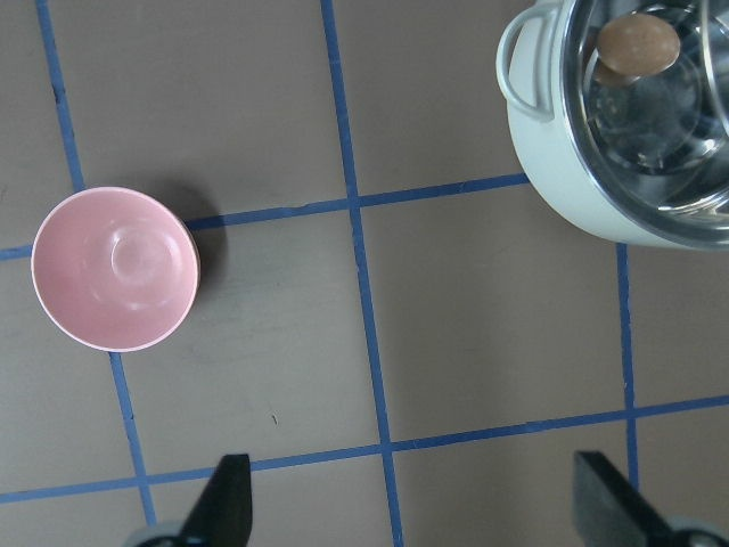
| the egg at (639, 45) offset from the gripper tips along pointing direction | 255 millimeters |
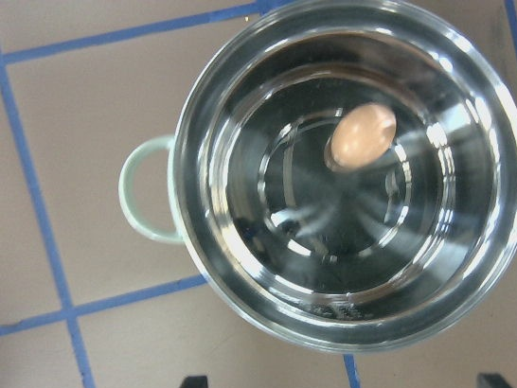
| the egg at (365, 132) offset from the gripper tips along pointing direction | 174 millimeters |
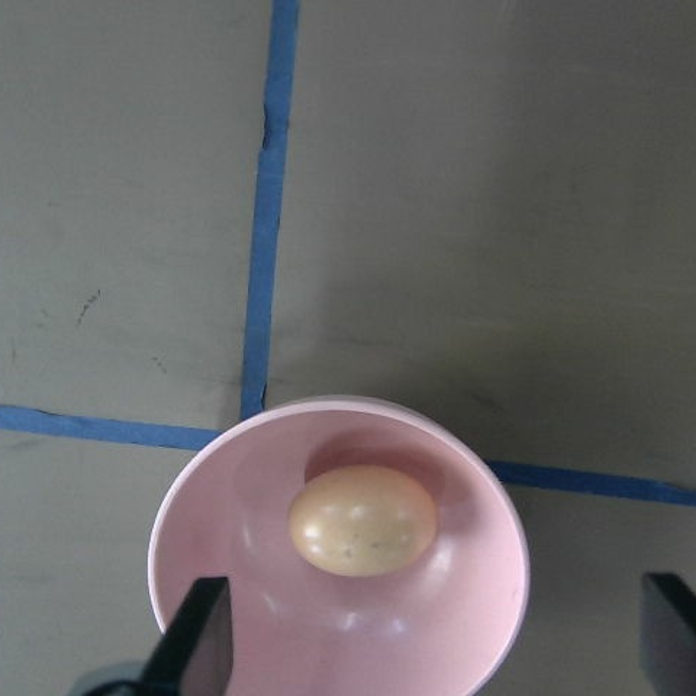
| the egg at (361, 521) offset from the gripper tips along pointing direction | 89 millimeters |
